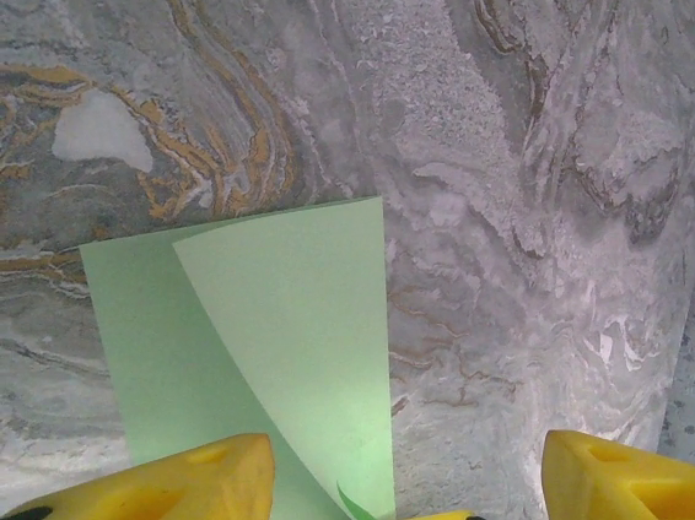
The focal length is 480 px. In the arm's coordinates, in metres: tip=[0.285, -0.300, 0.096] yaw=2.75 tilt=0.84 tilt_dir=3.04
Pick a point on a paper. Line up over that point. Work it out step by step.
Paper: at (268, 319)
Where the gripper would land: (217, 352)
Gap right in the image ≈ 0.017 m
Gap up in the image ≈ 0.006 m
Image right, in the arm's axes = (cos(yaw), sin(yaw)) = (cos(2.75), sin(2.75)) = (-0.924, 0.382)
Image up, in the arm's axes = (-sin(yaw), cos(yaw)) = (-0.382, -0.924)
Move = gap right × image right + gap up × image up = 0.017 × (-0.924, 0.382) + 0.006 × (-0.382, -0.924) = (-0.018, 0.001) m
New position = tip + move = (0.285, -0.300) + (-0.018, 0.001) = (0.267, -0.299) m
Length of the move = √((-0.018)² + 0.001²) = 0.018 m
Lined up already (within 0.02 m)? 0.018 < 0.02, so yes
